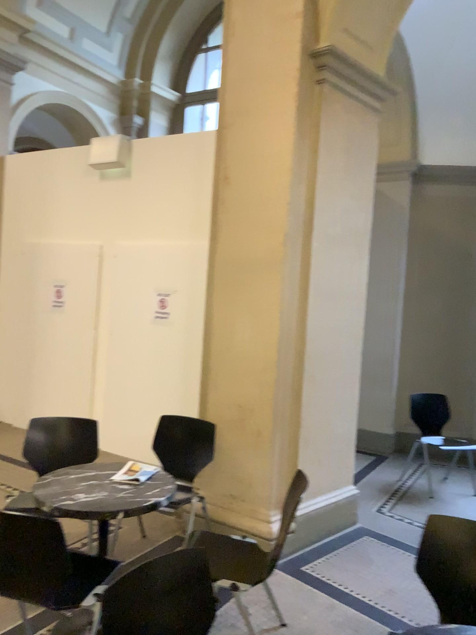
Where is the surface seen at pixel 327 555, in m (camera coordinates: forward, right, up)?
(3.35, 0.56, -1.51)

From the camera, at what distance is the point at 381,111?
3.88 metres

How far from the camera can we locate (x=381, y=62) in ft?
12.4

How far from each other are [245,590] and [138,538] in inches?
32.2

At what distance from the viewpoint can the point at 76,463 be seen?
3.15 meters

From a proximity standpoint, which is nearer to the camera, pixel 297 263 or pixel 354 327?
pixel 297 263

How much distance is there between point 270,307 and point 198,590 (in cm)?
198

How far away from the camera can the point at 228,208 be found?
3.55 metres

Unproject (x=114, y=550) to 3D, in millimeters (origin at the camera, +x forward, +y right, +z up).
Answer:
(3244, -764, -1436)

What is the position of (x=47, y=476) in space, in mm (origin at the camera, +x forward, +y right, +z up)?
(2580, -933, -780)

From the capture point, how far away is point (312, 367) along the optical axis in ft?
11.8

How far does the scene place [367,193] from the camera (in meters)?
3.81

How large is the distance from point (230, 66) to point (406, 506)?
3.58 m

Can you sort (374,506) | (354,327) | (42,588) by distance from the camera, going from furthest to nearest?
(374,506), (354,327), (42,588)

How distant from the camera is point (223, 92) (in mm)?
3686

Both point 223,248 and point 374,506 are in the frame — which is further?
point 374,506

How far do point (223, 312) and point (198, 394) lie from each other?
4.42 ft

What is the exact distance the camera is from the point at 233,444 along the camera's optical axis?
351 cm

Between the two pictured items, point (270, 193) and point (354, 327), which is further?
point (354, 327)

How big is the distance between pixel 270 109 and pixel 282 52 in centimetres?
35

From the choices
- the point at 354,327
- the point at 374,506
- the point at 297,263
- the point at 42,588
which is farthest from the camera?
the point at 374,506

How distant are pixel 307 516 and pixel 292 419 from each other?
67cm

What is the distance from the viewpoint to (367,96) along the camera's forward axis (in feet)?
12.0
